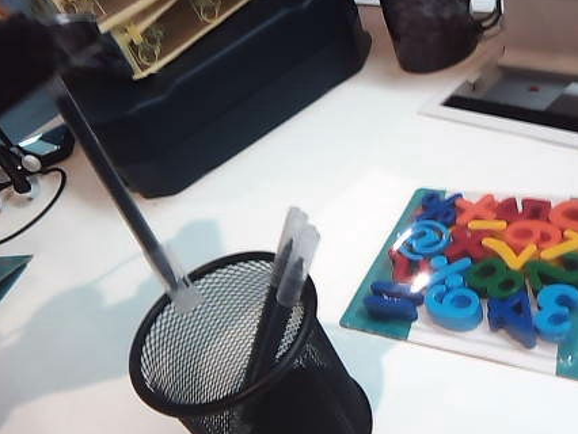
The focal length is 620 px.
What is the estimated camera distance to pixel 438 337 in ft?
1.123

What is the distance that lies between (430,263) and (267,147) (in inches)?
9.71

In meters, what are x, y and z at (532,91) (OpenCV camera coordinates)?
(0.190, -0.098, 0.486)

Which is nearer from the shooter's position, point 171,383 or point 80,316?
point 171,383

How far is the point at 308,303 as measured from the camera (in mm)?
261

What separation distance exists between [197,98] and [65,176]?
232 millimetres

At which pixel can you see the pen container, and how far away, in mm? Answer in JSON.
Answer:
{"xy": [253, 393], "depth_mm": 239}

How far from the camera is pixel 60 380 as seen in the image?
438 millimetres

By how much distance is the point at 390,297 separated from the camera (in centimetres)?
36.5

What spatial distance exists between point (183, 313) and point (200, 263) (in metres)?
0.178

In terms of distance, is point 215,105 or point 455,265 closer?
point 455,265

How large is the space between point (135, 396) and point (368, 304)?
16.4 cm

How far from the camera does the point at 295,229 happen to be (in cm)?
26.1

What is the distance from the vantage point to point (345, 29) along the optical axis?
1.937ft

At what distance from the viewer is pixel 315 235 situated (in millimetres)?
258

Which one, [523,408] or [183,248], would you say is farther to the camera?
[183,248]

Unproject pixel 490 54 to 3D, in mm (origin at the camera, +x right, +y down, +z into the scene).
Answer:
(177, -142, 549)

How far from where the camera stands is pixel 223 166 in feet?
1.899
